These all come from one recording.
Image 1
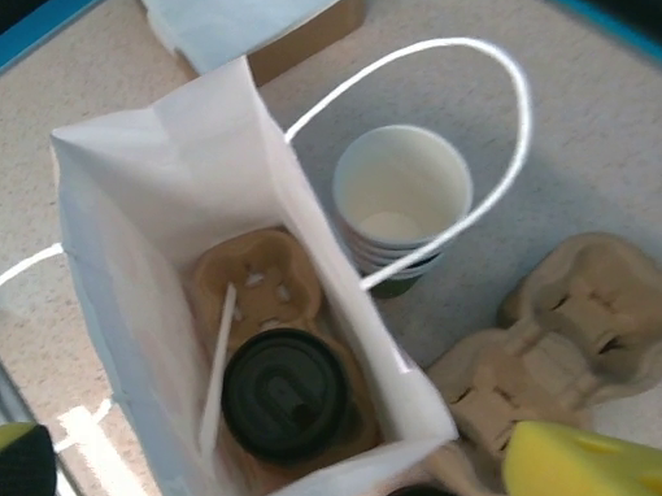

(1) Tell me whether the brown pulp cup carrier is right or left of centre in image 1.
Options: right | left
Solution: right
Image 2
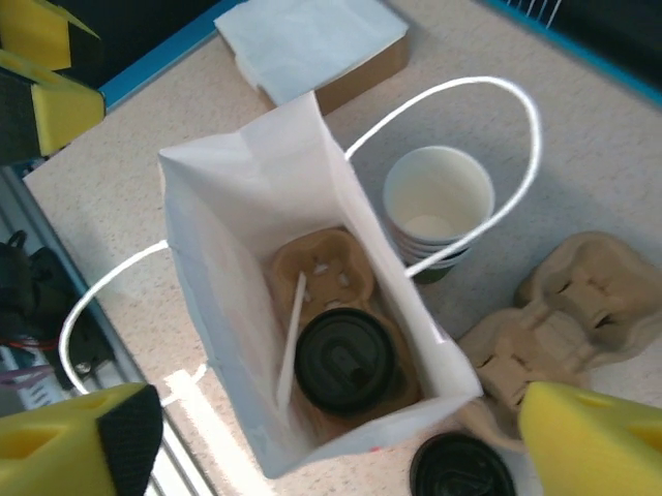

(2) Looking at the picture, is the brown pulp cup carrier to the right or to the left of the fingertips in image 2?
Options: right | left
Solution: right
